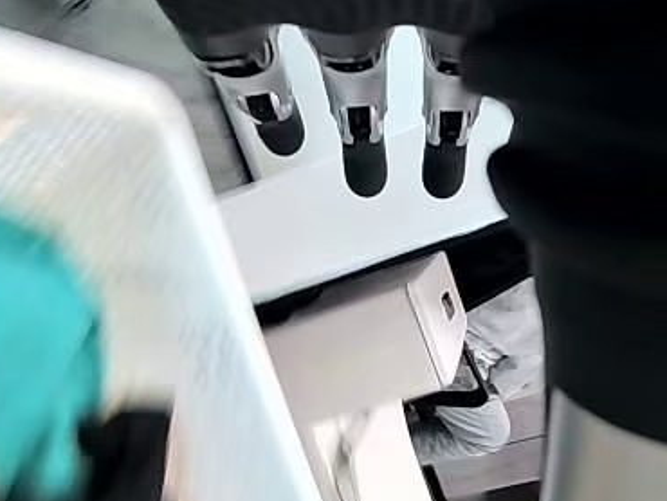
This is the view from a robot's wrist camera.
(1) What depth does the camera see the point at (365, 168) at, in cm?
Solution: 20.7 cm, roughly.
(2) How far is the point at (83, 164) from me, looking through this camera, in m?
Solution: Depth: 0.382 m.
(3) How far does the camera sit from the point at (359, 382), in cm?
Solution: It's roughly 83.7 cm from the lens.
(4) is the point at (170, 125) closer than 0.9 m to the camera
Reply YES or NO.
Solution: YES
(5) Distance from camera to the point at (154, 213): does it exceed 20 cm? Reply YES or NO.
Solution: YES
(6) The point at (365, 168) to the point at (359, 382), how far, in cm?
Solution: Straight line: 67.1 cm.
